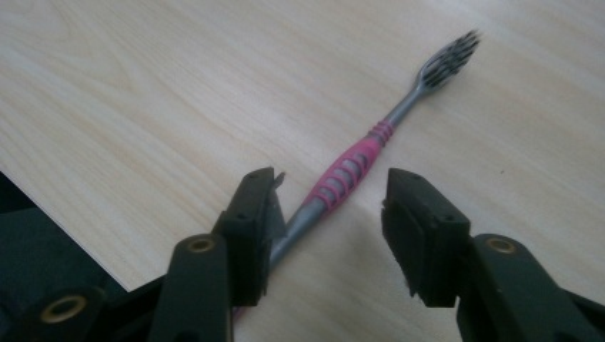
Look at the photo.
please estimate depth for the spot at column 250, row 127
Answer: About 5.5 in.
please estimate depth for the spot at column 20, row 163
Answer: About 5.4 in.
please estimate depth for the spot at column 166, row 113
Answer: About 5.6 in.
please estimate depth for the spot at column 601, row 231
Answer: About 4.9 in.
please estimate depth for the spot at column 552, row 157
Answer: About 5.2 in.
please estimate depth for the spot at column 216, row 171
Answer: About 5.3 in.
